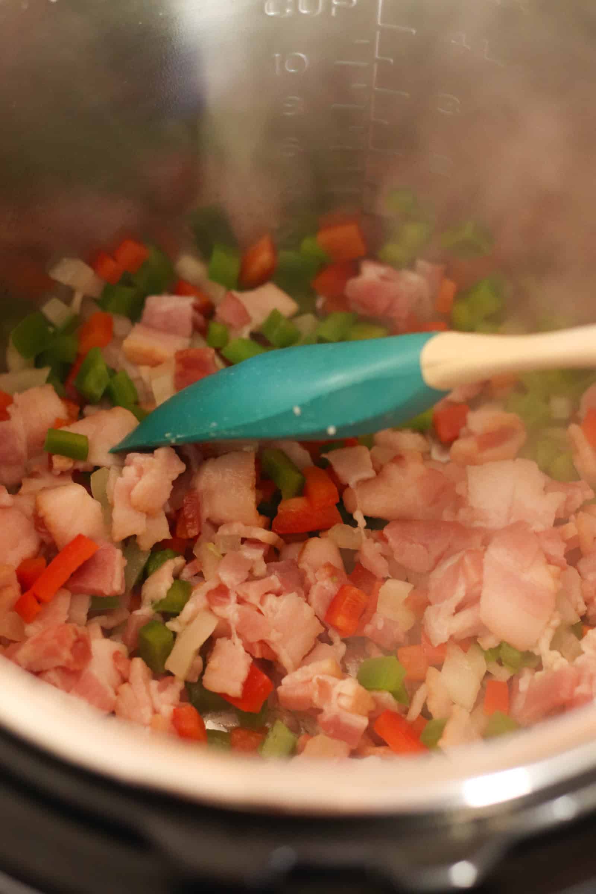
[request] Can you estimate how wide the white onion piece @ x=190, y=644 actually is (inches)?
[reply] I'd estimate 0.3 inches.
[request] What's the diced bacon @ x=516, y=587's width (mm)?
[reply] Roughly 20 millimetres.
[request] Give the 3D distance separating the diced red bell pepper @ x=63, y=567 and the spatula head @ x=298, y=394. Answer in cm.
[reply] Looks like 7.9 centimetres.
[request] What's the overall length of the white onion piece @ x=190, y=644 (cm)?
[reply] 2.0 centimetres.
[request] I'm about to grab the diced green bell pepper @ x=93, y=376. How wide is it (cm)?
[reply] Around 1.0 centimetres across.
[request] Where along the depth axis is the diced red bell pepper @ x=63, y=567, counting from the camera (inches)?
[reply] About 11.6 inches from the camera.
